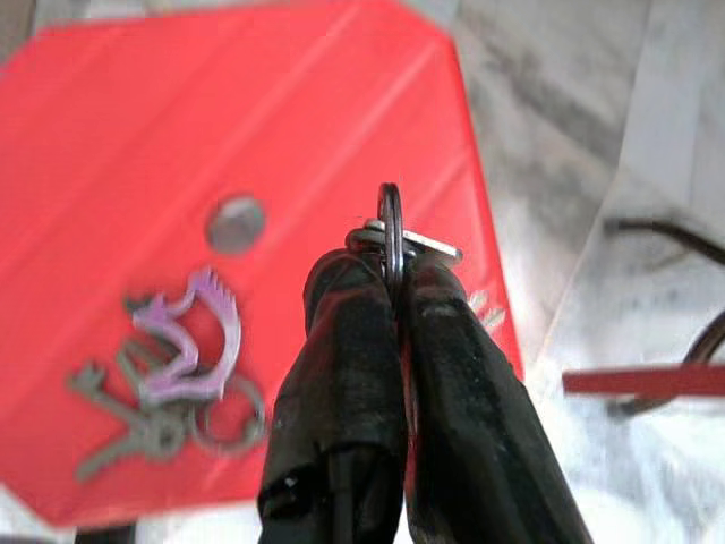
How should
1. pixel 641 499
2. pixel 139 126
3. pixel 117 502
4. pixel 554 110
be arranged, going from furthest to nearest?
pixel 554 110, pixel 641 499, pixel 139 126, pixel 117 502

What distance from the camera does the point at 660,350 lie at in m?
0.668

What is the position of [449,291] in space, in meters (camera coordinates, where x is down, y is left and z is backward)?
(0.004, -0.015, -0.078)

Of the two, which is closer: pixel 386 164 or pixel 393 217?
pixel 393 217

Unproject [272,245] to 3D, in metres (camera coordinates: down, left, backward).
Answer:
(-0.012, 0.044, -0.228)

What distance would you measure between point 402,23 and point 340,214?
118mm

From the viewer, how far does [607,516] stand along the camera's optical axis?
2.069 ft

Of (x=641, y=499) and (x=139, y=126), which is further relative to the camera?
(x=641, y=499)

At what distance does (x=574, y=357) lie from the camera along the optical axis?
0.663 metres

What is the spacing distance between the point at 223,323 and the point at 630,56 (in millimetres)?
857

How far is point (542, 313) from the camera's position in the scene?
674mm

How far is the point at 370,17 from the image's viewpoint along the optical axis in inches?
10.10

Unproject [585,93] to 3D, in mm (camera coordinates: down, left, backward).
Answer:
(-289, -369, -751)

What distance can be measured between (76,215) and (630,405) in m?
0.678

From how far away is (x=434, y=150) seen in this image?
0.241 meters

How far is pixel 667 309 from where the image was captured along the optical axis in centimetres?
68.1

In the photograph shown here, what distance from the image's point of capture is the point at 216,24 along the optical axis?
25.5 cm

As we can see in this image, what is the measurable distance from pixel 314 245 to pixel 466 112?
11.0 centimetres

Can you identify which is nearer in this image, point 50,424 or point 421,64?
point 50,424

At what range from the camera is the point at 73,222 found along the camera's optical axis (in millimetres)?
231

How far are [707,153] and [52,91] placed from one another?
34.84 inches

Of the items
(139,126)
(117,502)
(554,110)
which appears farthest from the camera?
(554,110)

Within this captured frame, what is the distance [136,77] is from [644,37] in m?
0.861
